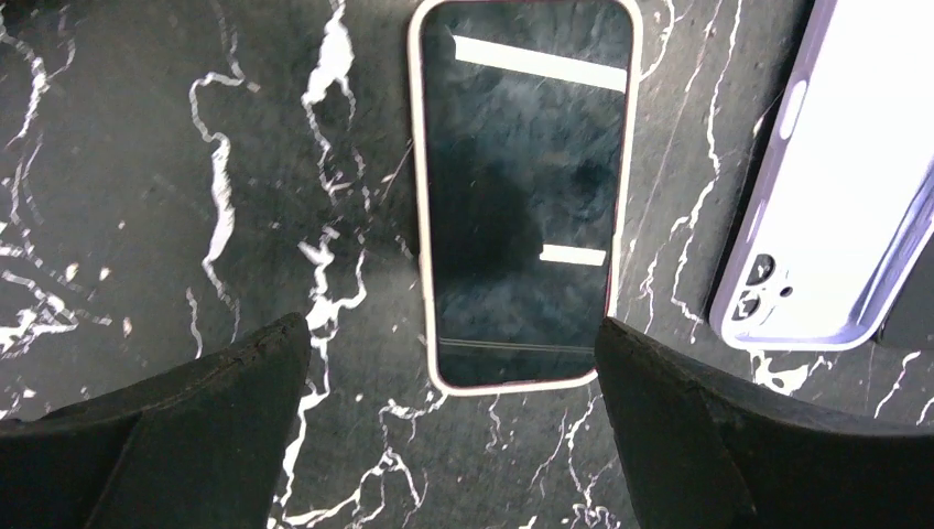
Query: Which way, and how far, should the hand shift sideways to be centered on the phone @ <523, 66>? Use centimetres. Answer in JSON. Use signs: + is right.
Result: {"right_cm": 2.3}
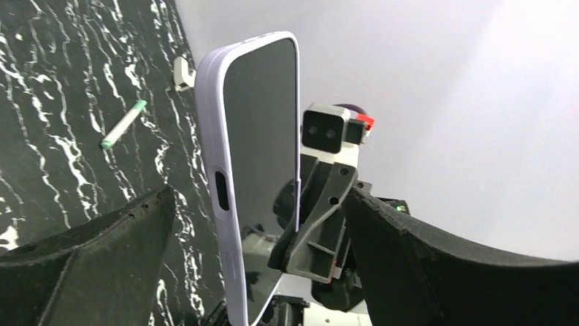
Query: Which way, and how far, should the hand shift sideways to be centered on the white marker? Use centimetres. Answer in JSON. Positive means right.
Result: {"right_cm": -20.1}
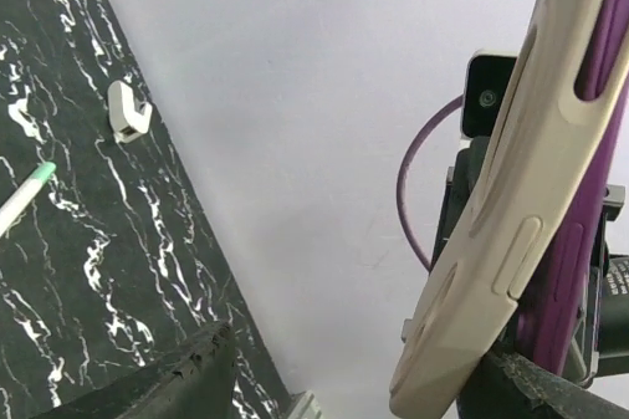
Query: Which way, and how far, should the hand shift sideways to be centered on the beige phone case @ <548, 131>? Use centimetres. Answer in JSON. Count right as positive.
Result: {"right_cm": 3.8}
